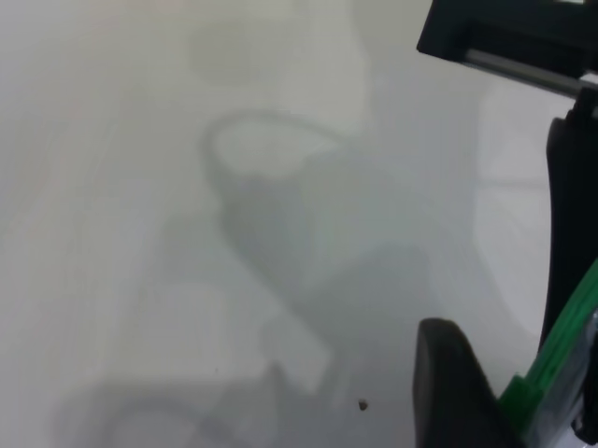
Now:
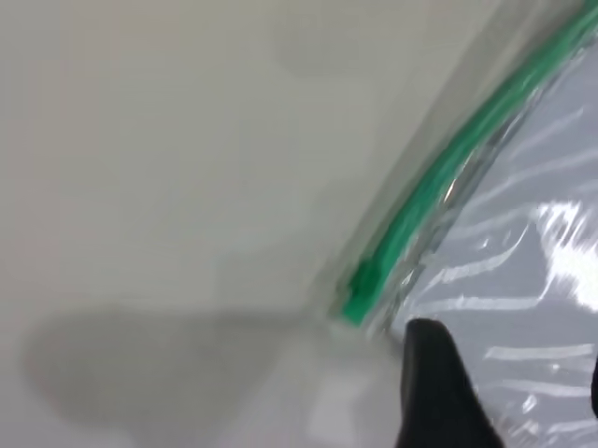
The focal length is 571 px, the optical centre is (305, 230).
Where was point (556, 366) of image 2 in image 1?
out of view
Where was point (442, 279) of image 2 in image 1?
out of view
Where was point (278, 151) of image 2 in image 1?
out of view
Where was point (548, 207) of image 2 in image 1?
out of view
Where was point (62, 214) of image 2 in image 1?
out of view
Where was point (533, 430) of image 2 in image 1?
out of view
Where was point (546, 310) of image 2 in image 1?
out of view
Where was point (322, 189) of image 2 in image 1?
out of view
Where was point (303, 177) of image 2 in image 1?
out of view
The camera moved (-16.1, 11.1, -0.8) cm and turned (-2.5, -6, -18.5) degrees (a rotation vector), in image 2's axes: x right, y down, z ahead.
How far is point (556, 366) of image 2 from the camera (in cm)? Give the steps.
In image 1: out of view, so can't triangulate
Depth ~ 21.0 cm
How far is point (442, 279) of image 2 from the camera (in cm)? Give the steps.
In image 1: out of view, so can't triangulate
Depth ~ 20.5 cm
